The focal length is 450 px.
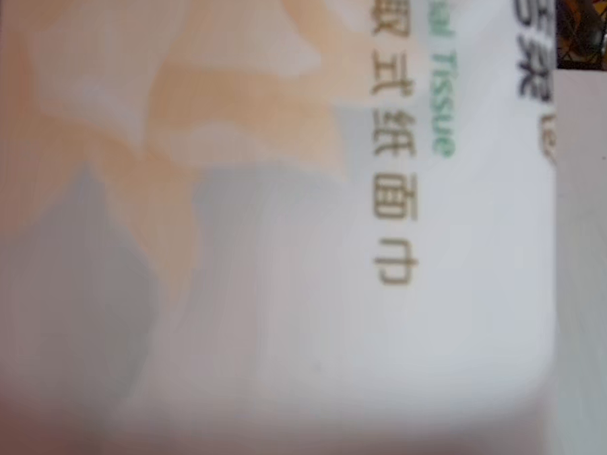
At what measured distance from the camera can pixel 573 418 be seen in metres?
0.139

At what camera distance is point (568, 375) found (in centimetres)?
14.4

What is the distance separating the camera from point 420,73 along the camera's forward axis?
5.6 centimetres

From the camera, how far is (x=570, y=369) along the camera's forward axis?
145 mm
